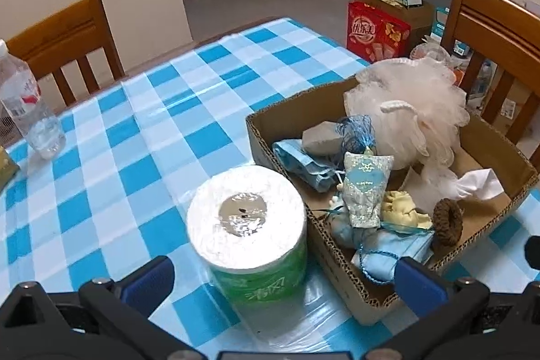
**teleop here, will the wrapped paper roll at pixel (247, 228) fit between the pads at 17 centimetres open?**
yep

